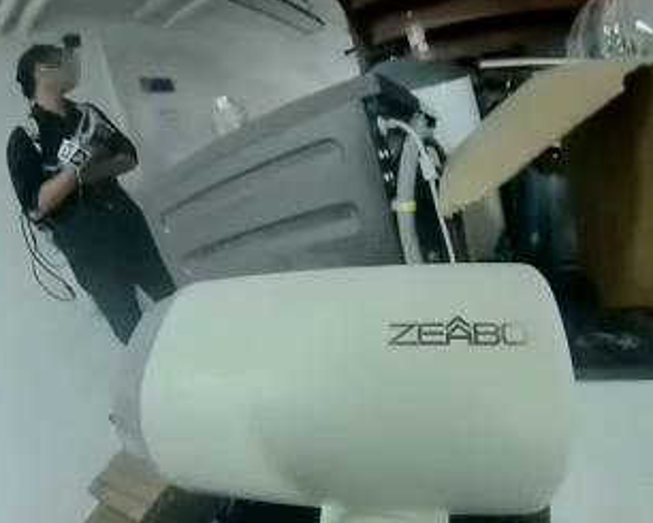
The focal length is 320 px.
> How far away from the viewer does the dryer at [351, 389] sit? Use a full sentence.
The distance from the camera to the dryer at [351, 389] is 6.8 cm.
> Estimate the true distance between point [323, 395] and point [182, 442]. Use a full sentence.
Measured point to point, point [323, 395] and point [182, 442] are 4.3 cm apart.
